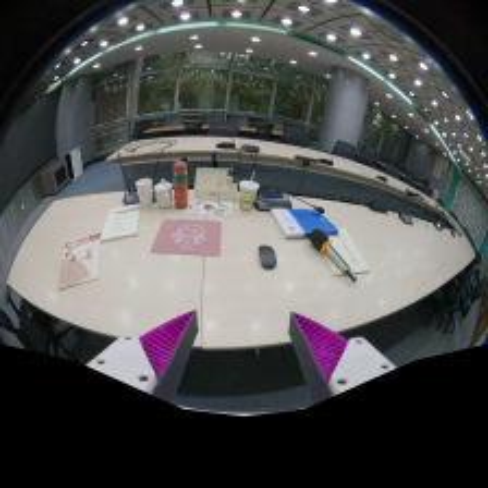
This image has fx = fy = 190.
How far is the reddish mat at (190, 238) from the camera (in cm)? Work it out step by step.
Actual size ≈ 25.9 cm
Edges: (155, 238), (221, 238)
Size in pixels = 221 - 155 = 66 px
Distance = focal length * actual size / size in pixels = 190 * 25.9 / 66 = 74.6 cm
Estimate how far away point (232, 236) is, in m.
0.752
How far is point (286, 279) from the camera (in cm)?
61.4
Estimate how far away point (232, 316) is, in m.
0.491
